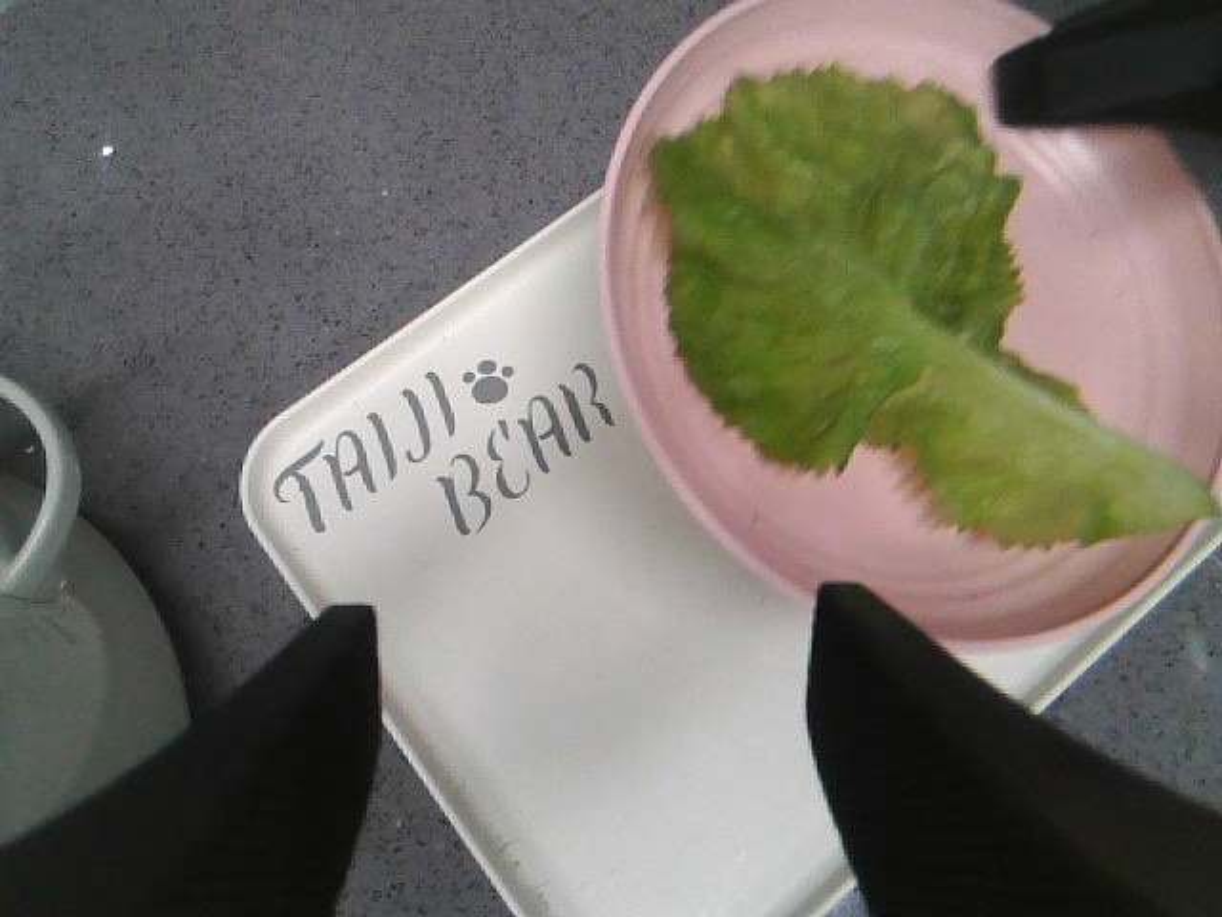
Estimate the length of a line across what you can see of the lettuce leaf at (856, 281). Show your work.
True span ≈ 15.5 cm
Edge pixels: (734, 84), (1019, 544)
Apparent span = √((1019 − 734)² + (544 − 84)²) = 541 px
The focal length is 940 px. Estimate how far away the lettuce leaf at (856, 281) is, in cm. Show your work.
Distance from the camera = focal length × true span / apparent span = 940 × 15.5 / 541 = 26.9 cm
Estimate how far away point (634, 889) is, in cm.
32.8
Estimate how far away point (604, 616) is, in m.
0.36
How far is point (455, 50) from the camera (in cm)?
45.1
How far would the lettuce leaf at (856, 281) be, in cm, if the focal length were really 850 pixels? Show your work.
Distance from the camera = focal length × true span / apparent span = 850 × 15.5 / 541 = 24.4 cm
